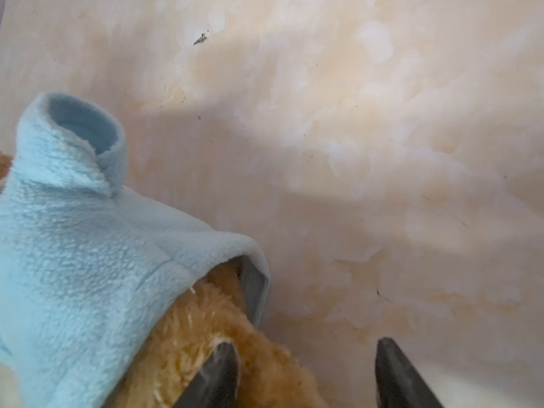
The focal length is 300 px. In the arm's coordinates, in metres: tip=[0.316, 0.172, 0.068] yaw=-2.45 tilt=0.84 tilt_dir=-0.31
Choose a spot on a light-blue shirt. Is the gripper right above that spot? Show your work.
Light-blue shirt: pixel (74, 255)
Going straight down, the gripper lands at: (301, 356)
Error right in the picture ≈ -0.064 m
Error up in the picture ≈ 0.029 m
Picture right, in the arm's axes = (cos(yaw), sin(yaw)) = (cos(-2.45), sin(-2.45)) = (-0.770, -0.638)
Picture up, in the arm's axes = (-sin(yaw), cos(yaw)) = (0.638, -0.770)
Move = error right × picture right + error up × picture up = -0.064 × (-0.770, -0.638) + 0.029 × (0.638, -0.770) = (0.068, 0.019) m
New position = tip + move = (0.316, 0.172) + (0.068, 0.019) = (0.384, 0.191) m
Length of the move = √(0.068² + 0.019²) = 0.071 m
Lined up (within 0.02 m)? 0.071 ≥ 0.02, so no
